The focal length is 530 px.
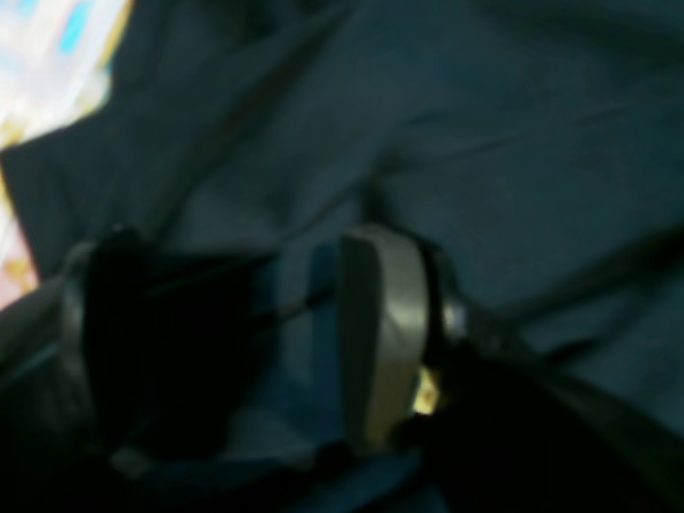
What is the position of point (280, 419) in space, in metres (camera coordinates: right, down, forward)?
(-0.016, 0.042, 0.133)

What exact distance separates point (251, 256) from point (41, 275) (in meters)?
0.064

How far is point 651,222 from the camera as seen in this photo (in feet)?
0.536

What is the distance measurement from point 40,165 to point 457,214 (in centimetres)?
11.7

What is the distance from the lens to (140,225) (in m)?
0.140

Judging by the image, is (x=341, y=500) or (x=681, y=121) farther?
(x=681, y=121)

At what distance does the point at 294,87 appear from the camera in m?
0.146

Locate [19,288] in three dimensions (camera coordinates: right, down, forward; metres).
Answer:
(-0.093, 0.009, 0.139)

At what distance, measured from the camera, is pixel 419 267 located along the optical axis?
89 mm

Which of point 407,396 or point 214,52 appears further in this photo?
point 214,52

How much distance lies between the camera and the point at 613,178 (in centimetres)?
16.5

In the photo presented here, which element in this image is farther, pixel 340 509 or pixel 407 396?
pixel 340 509

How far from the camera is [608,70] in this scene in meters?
0.168

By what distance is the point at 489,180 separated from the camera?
155 mm

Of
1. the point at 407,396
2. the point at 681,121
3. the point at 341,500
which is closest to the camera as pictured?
the point at 407,396

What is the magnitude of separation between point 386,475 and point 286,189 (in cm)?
7.7

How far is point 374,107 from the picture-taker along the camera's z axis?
15.1 centimetres

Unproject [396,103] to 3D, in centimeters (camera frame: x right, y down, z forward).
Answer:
(1.4, -4.2, 15.4)

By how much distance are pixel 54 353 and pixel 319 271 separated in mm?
71

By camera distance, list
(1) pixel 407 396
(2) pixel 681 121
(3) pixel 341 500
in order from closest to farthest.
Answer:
(1) pixel 407 396, (3) pixel 341 500, (2) pixel 681 121

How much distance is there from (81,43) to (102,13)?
0.010 metres

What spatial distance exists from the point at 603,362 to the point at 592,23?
9.5 cm

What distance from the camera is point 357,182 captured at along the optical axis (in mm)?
137
